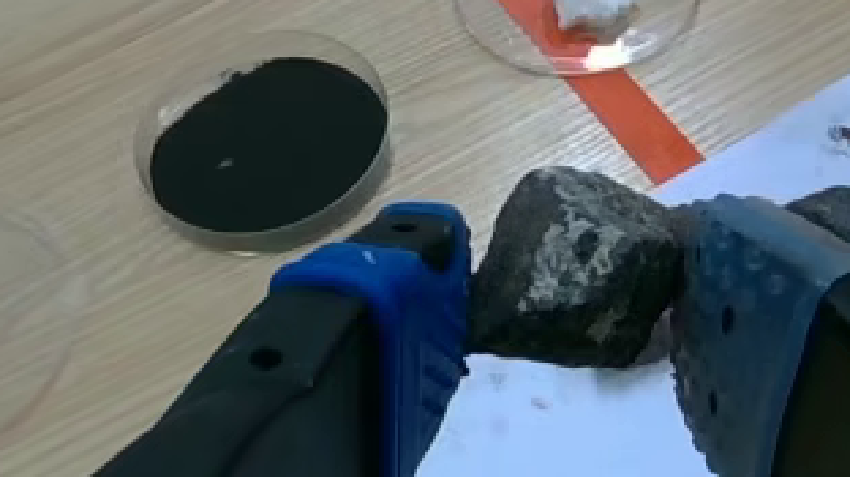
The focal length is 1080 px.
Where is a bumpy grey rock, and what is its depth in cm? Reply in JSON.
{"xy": [578, 273], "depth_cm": 12.4}
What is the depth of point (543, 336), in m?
0.13
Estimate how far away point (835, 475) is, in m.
0.11
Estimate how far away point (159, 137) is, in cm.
37.3
